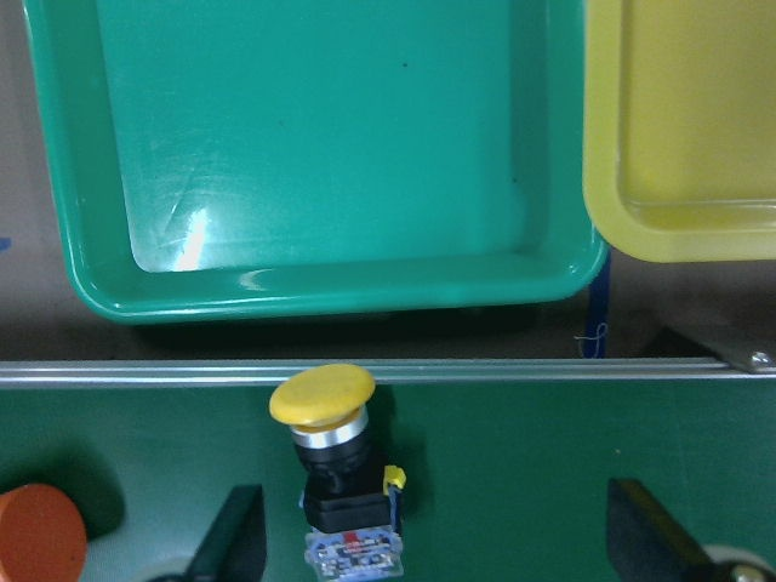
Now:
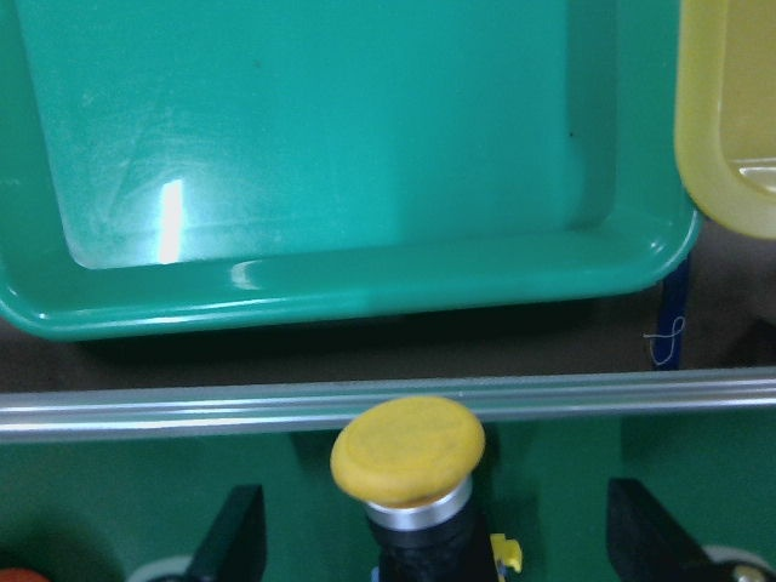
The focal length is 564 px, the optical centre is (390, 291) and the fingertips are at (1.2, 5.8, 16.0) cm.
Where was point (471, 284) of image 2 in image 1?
[434, 290]
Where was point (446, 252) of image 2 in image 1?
[419, 266]
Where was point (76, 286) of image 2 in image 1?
[138, 284]
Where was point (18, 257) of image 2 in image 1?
[97, 259]
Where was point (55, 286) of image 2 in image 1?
[122, 283]
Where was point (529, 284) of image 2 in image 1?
[478, 291]
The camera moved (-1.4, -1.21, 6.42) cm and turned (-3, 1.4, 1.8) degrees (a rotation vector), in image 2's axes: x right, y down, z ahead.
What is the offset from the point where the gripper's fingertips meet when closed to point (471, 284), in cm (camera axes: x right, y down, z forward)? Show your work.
In image 1: (434, 290)
Lens distortion: small
Without the rotation = (434, 290) rotated by (3, -1.4, -1.8) degrees = (420, 259)
Disparity in x = 420 - 471 = -51 px
Pixels from centre = 420 - 390 = 30 px
Depth = (focal length * move right - pixels from centre * move ahead) / disparity = (564 * (-1.4) - 30 * 6.42) / (-51) = (-789.6 - 192.6) / (-51) = -982.2 / (-51) = 19.3 cm
Right of the camera = (x - centre x) * depth / focal length = (471 - 390) * 19.3 / 564 = 2.8 cm
Down from the camera = (y - centre y) * depth / focal length = (284 - 291) * 19.3 / 564 = -0.2 cm
From the fingertips = (right, down, depth) - fingertips = (2.8, -0.2, 19.3) - (1.2, 5.8, 16.0) = (1.6, -6.0, 3.3) cm
Between the fingers? no
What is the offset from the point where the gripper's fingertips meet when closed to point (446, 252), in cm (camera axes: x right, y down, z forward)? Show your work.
In image 1: (419, 266)
Lens distortion: small
Without the rotation = (419, 266) rotated by (3, -1.4, -1.8) degrees = (404, 236)
Disparity in x = 404 - 446 = -42 px
Pixels from centre = 404 - 390 = 14 px
Depth = (focal length * move right - pixels from centre * move ahead) / disparity = (564 * (-1.4) - 14 * 6.42) / (-42) = (-789.6 - 89.88) / (-42) = -879.48 / (-42) = 20.9 cm
Right of the camera = (x - centre x) * depth / focal length = (446 - 390) * 20.9 / 564 = 2.1 cm
Down from the camera = (y - centre y) * depth / focal length = (252 - 291) * 20.9 / 564 = -1.4 cm
From the fingertips = (right, down, depth) - fingertips = (2.1, -1.4, 20.9) - (1.2, 5.8, 16.0) = (0.9, -7.2, 4.9) cm
Between the fingers? no
